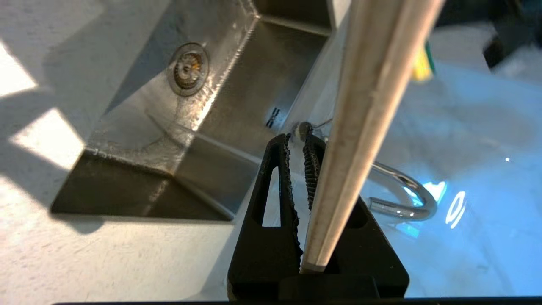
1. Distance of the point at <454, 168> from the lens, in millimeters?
It's roughly 592 millimeters from the lens.
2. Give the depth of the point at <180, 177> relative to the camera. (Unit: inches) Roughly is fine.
25 inches.
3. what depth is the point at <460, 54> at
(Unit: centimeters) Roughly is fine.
Somewhere near 66 centimeters.
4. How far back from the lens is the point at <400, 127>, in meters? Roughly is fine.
Around 0.64 meters.
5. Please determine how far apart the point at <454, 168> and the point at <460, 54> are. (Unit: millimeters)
That's roughly 293 millimeters.
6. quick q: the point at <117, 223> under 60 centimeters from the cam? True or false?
true
